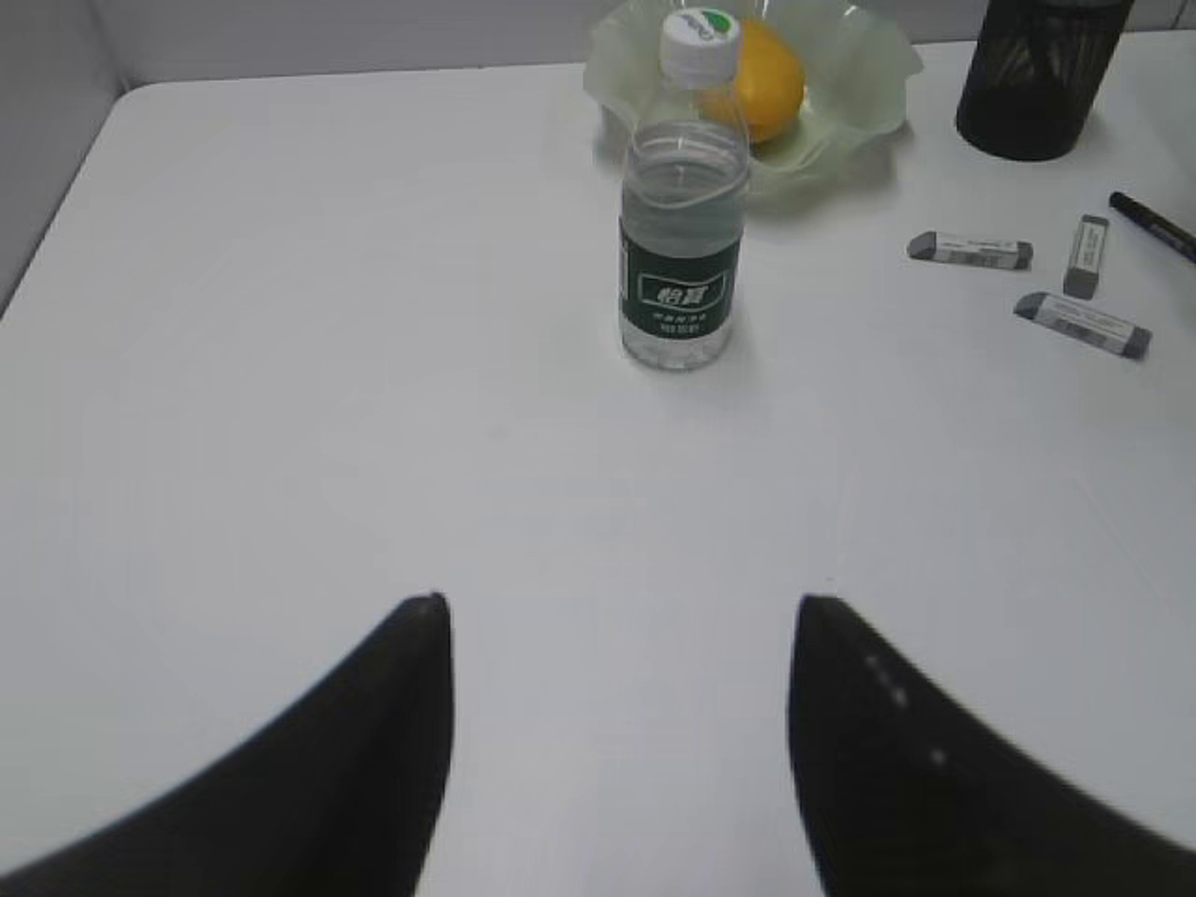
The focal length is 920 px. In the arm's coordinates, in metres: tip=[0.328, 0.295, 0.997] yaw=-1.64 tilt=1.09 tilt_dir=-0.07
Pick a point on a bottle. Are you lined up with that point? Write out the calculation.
Bottle: pixel (683, 225)
Going straight down, the gripper lands: below the image
Gap right in the image ≈ 0.033 m
Gap up in the image ≈ 0.283 m
Image right, in the arm's axes = (cos(yaw), sin(yaw)) = (cos(-1.64), sin(-1.64)) = (-0.069, -0.998)
Image up, in the arm's axes = (-sin(yaw), cos(yaw)) = (0.998, -0.069)
Move = gap right * image right + gap up * image up = 0.033 * (-0.069, -0.998) + 0.283 * (0.998, -0.069) = (0.280, -0.052) m
Target = tip + move = (0.328, 0.295) + (0.280, -0.052) = (0.608, 0.243) m
Length of the move = sqrt(0.280^2 + (-0.052)^2) = 0.285 m
Lined up (within 0.02 m)? 0.285 >= 0.02, so no
